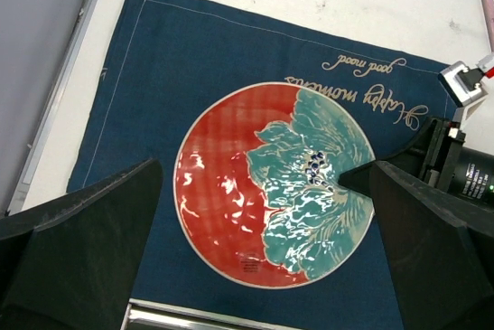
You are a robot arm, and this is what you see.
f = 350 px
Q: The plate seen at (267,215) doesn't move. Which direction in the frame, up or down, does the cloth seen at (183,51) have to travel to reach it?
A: Down
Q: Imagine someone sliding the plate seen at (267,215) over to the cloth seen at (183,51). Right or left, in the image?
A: Left
